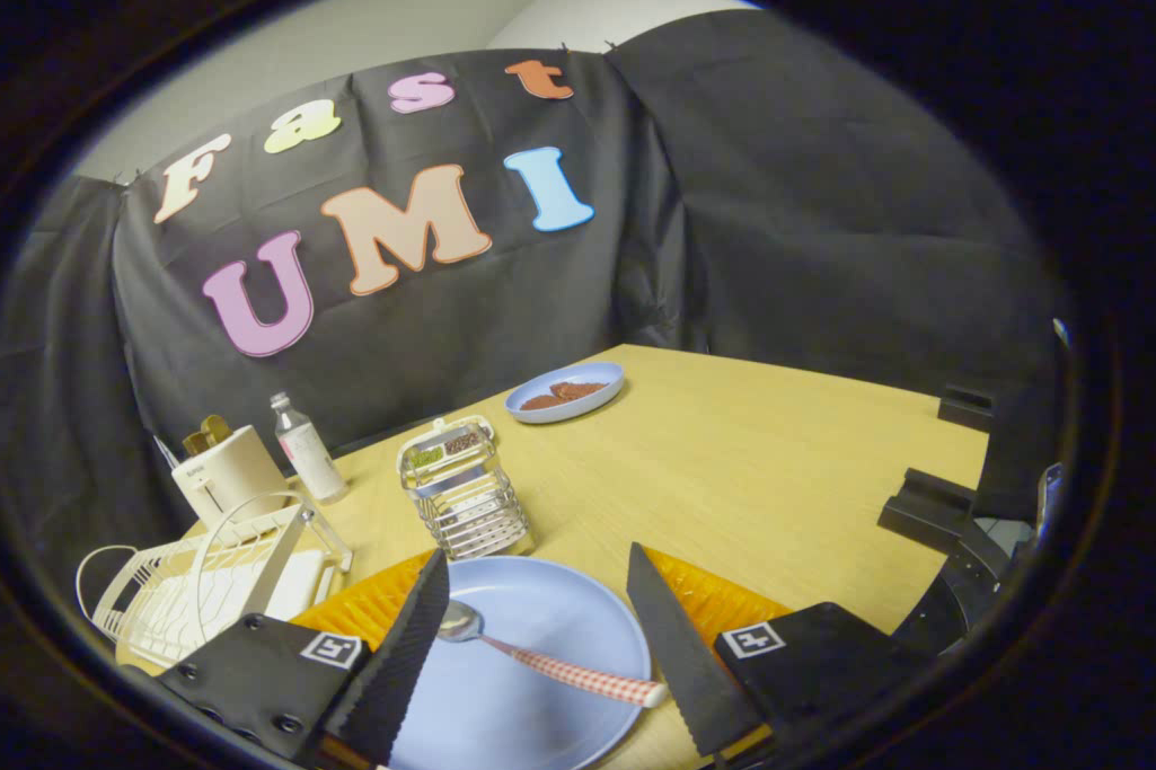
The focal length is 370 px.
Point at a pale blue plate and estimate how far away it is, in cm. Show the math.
Location: (589, 372)
Edge pixels: (507, 410), (623, 376)
Apparent size = √((623 - 507)² + (410 - 376)²) = 121 px
Actual size ≈ 20.5 cm
Distance = focal length × actual size / apparent size = 370 × 20.5 / 121 = 62.7 cm
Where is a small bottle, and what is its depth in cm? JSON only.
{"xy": [302, 445], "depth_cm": 45.7}
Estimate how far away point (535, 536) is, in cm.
30.5
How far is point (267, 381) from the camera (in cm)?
75.8
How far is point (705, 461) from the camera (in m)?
0.321
